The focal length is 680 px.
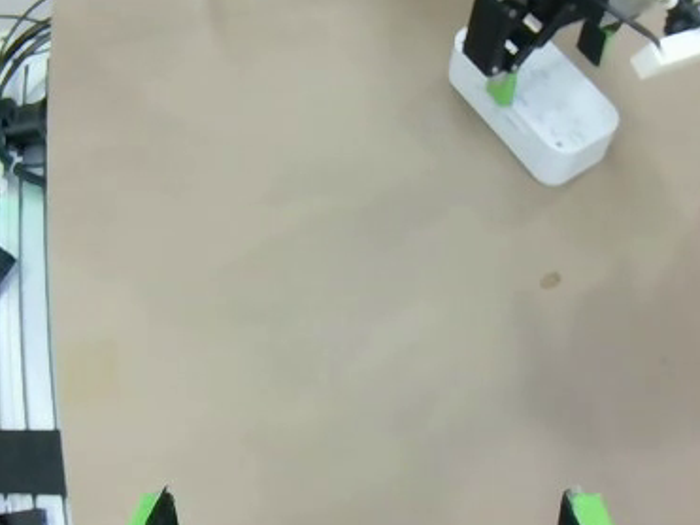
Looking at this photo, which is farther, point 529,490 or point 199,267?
point 199,267

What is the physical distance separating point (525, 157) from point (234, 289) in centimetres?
23.5

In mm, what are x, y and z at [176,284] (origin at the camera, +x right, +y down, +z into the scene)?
(-123, 15, 474)

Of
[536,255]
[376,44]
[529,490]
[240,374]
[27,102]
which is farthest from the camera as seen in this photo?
[27,102]

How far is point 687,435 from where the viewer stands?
16.57 inches

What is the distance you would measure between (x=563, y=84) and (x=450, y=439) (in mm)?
271

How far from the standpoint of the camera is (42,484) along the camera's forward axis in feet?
1.77

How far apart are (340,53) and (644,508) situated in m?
0.42

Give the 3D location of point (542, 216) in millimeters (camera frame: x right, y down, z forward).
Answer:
(142, -35, 492)

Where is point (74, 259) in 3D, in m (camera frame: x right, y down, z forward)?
(-0.206, -0.004, 0.484)

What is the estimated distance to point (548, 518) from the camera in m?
0.40

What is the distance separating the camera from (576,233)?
1.594 feet

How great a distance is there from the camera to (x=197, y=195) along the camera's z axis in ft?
1.65

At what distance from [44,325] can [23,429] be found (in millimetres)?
105

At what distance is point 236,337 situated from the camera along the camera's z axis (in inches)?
17.99

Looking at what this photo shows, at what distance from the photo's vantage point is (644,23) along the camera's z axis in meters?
0.58

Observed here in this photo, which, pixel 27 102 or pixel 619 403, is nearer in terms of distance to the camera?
pixel 619 403

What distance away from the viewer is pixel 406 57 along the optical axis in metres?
0.56

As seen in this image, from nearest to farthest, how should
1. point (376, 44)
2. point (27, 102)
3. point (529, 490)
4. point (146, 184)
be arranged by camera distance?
point (529, 490), point (146, 184), point (376, 44), point (27, 102)

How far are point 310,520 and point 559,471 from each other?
163 millimetres

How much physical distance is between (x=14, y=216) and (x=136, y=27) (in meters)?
0.25

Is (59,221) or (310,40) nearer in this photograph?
(59,221)

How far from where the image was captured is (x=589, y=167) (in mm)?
509
